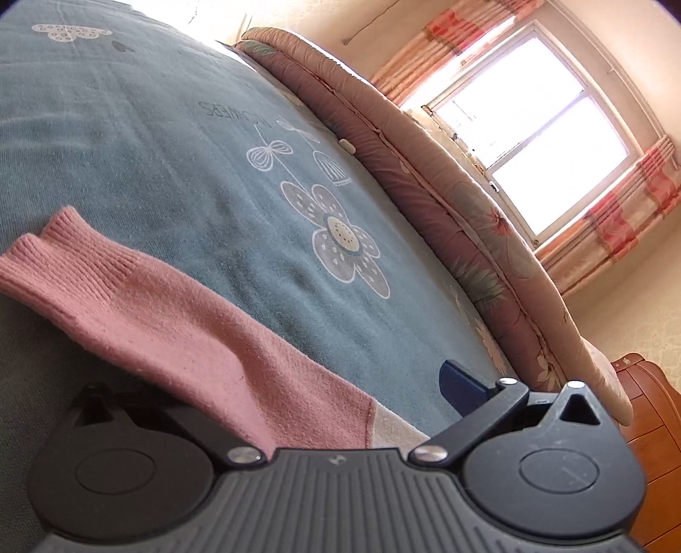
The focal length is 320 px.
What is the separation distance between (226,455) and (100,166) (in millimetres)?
190

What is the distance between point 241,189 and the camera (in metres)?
0.253

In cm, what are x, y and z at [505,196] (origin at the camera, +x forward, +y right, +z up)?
(204.8, 124.2, 67.5)

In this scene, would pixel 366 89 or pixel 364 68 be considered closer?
pixel 366 89

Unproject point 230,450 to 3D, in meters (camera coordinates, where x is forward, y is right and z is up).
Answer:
(0.062, -0.024, -0.037)

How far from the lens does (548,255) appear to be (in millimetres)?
1882

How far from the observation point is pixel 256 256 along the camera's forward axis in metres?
0.217

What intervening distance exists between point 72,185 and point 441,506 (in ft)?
0.689

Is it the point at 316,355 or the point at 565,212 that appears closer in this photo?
the point at 316,355

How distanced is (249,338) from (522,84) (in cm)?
275.1

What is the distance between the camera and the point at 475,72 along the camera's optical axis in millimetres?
1865

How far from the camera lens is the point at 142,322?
0.106m

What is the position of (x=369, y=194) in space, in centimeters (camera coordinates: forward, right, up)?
(57.8, 6.1, 17.4)

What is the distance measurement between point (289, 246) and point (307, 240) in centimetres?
3.5

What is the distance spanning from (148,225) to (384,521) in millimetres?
183

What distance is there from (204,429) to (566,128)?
2.799 meters

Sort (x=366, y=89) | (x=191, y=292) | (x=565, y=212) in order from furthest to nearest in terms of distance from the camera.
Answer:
(x=565, y=212) > (x=366, y=89) > (x=191, y=292)

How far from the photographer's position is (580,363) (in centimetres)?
70.9

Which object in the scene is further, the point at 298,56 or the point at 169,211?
the point at 298,56

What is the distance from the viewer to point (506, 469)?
2.00 inches

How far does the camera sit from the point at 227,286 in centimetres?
18.1

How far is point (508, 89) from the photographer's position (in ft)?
6.078

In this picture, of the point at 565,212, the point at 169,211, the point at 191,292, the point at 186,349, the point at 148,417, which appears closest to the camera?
the point at 148,417
